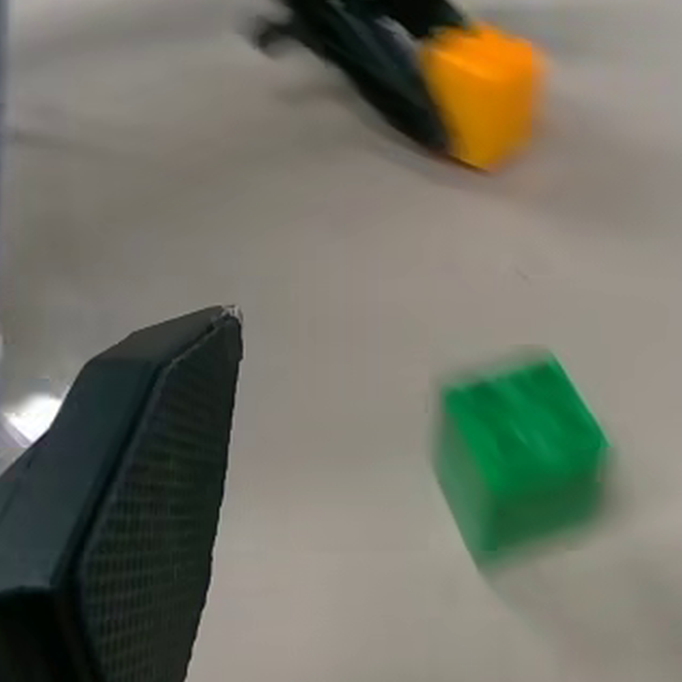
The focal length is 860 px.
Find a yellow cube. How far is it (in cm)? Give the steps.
Position in the image: (482, 91)
Edges: (469, 28), (511, 155)
Apparent size = √((511 − 469)² + (155 − 28)²) = 134 px
True size ≈ 5.0 cm
Distance = focal length × true size / apparent size = 860 × 5.0 / 134 = 32.1 cm
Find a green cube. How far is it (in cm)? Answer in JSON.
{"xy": [523, 452], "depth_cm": 18.8}
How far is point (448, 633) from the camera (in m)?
0.191
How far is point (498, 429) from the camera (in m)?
0.193
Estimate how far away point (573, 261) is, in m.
0.287
